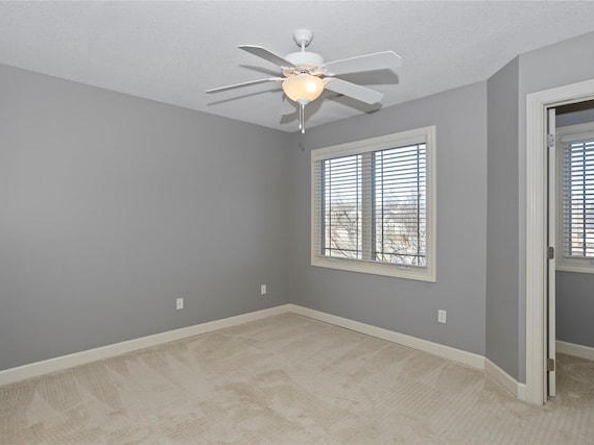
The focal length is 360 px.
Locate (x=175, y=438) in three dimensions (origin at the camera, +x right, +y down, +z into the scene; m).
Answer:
(-0.73, 1.30, 2.14)

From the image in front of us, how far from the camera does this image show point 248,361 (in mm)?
3290

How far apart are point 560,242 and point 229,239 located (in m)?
3.46

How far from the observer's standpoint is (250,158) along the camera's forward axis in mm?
4515

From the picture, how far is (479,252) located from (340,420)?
6.18 ft

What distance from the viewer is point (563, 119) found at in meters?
3.50

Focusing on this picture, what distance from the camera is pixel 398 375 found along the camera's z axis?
3.01 meters

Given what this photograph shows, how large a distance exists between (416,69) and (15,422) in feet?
12.5

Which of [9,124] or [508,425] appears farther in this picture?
[9,124]

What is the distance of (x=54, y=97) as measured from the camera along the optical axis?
3.02 m

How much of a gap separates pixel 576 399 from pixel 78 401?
3564 millimetres

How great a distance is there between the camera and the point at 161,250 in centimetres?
371

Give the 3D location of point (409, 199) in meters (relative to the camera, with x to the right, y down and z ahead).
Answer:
(1.17, -0.24, 3.73)

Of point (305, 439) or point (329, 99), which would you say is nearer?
point (305, 439)

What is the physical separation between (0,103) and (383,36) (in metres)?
2.93

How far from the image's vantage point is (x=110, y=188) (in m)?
3.34

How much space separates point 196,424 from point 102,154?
97.5 inches

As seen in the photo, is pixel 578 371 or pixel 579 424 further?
pixel 578 371

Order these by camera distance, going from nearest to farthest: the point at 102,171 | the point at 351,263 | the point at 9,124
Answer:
the point at 9,124 → the point at 102,171 → the point at 351,263

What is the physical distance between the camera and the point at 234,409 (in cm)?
248

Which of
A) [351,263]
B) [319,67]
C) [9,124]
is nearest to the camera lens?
[319,67]

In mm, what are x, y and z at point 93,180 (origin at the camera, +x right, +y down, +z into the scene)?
(-1871, -384, 3244)

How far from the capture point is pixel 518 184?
106 inches
